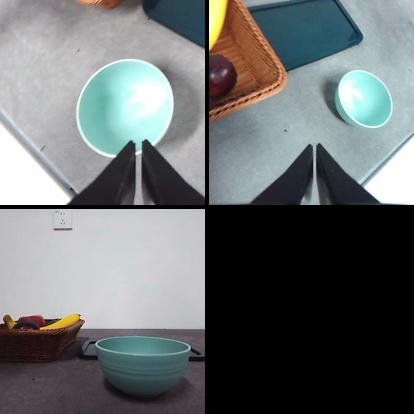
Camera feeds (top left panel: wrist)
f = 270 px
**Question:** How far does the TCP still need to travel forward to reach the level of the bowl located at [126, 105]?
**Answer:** 23.7 cm.

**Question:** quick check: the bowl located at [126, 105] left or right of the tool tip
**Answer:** Left.

